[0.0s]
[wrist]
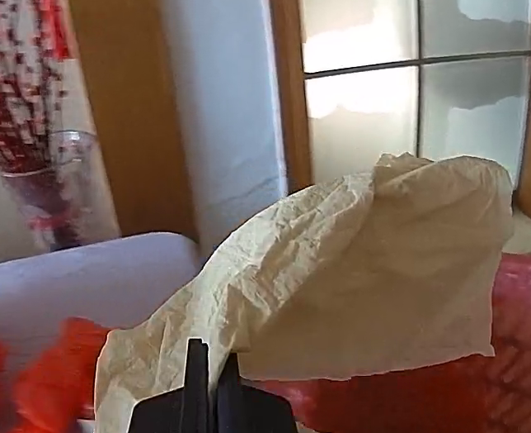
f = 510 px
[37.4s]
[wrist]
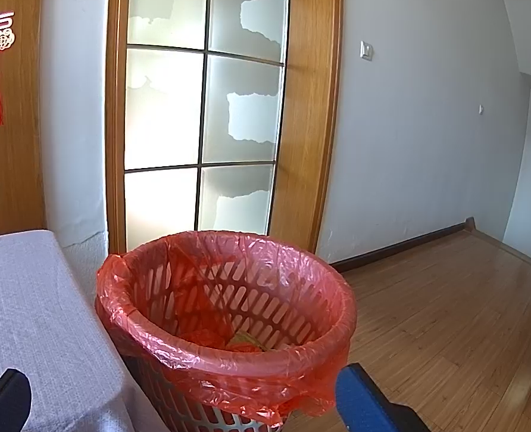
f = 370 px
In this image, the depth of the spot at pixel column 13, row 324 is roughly 288 millimeters.
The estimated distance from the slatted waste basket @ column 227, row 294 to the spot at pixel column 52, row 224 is 741 millimeters.
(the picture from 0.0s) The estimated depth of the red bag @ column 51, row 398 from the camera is 267 millimeters.
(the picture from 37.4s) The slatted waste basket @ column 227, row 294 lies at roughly 564 millimeters from the camera.
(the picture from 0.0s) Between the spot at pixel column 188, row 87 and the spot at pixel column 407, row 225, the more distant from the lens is the spot at pixel column 188, row 87.
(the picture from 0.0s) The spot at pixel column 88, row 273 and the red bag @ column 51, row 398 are 182 millimeters apart.
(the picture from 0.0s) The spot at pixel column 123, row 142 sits 943 millimeters from the camera.
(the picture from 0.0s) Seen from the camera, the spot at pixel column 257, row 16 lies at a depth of 920 millimeters.
